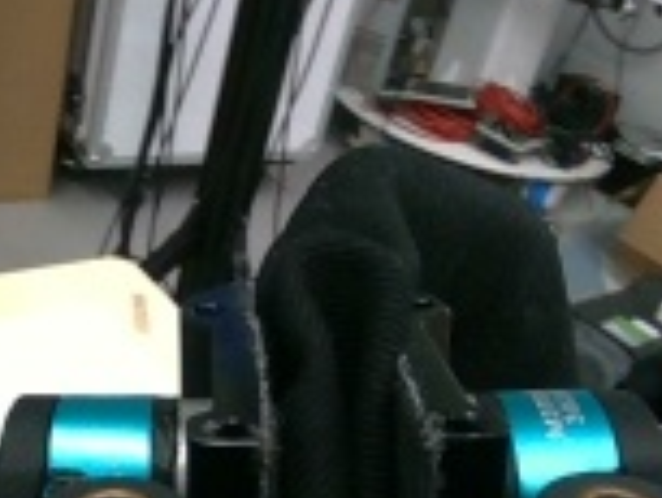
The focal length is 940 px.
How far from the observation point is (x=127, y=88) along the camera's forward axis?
2.230 metres

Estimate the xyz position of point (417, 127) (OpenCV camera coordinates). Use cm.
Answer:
(26.2, -38.0, 310.0)

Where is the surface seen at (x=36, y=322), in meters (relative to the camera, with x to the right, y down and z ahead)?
(-0.251, 0.062, 0.776)

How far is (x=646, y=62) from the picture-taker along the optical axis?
349.4 centimetres

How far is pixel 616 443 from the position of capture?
8.1 centimetres

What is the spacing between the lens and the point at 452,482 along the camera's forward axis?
0.078 m

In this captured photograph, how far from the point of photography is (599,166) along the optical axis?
3.253m

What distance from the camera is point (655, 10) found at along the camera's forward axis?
120.63 inches

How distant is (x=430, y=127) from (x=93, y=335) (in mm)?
2431

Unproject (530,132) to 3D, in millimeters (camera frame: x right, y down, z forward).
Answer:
(619, -366, 3151)

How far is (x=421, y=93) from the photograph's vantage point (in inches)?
126.36

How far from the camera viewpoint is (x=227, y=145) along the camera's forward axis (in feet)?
5.211

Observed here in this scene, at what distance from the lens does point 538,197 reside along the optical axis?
312.3cm
